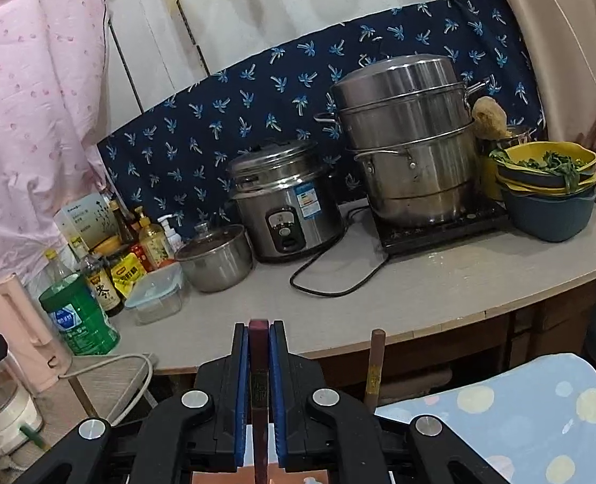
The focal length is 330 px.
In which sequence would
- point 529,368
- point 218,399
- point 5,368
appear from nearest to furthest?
1. point 218,399
2. point 529,368
3. point 5,368

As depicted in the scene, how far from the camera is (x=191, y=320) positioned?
67.9 centimetres

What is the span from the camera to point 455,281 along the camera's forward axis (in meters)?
0.519

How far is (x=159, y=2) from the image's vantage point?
34.67 inches

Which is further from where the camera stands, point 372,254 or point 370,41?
point 370,41

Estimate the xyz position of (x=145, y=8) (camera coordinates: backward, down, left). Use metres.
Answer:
(-0.889, -0.860, 0.517)

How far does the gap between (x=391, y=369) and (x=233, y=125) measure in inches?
30.93

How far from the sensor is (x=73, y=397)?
1.502 ft

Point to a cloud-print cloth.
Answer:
[541,455]

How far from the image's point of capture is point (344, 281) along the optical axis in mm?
640

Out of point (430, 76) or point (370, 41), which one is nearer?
point (430, 76)

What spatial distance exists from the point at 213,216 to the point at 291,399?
1090 mm

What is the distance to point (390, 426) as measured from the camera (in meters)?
0.072

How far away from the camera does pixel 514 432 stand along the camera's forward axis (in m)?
0.262

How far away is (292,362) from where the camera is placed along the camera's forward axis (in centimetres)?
9.6

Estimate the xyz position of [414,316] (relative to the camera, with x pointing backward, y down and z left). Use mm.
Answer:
(-478, 111, -179)

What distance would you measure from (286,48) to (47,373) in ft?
3.326

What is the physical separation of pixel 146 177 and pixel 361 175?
2.488 feet
